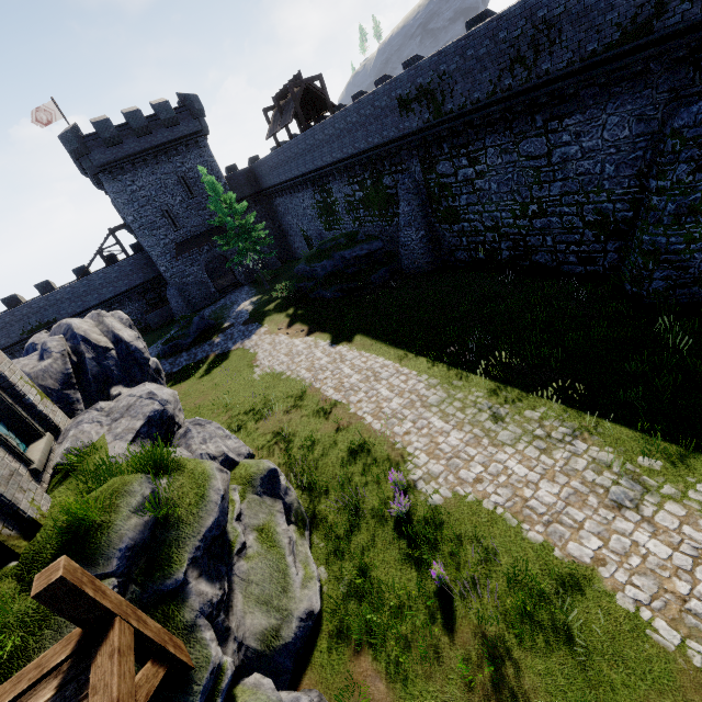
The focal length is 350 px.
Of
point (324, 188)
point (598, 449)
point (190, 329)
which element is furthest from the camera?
point (324, 188)

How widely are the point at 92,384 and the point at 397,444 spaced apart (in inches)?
414

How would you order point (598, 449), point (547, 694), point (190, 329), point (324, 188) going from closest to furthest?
point (547, 694)
point (598, 449)
point (190, 329)
point (324, 188)

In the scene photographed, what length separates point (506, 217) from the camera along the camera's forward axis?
57.3 ft

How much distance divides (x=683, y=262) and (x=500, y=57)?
32.7ft

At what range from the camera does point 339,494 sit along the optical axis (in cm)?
997

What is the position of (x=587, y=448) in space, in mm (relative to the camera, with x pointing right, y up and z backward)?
(5814, -2388, -8633)

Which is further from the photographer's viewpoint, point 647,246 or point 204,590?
point 647,246

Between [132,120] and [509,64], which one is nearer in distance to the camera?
[509,64]

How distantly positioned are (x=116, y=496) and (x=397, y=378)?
9643 mm

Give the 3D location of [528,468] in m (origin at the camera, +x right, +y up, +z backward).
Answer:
(4.38, -2.92, -8.69)

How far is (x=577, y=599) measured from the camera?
245 inches

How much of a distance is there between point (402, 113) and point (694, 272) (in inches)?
585

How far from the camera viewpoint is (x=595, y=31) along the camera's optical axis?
10969mm

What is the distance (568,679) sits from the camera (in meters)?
5.47

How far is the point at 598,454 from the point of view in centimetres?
839

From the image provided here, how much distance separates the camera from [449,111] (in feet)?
53.4

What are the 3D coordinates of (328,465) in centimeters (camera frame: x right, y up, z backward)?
(-70, -358, -1097)

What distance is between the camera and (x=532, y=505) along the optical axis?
311 inches

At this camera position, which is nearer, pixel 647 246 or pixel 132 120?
pixel 647 246

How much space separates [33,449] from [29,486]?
1853mm

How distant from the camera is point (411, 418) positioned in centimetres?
1162

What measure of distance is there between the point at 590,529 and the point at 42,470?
11.9 m
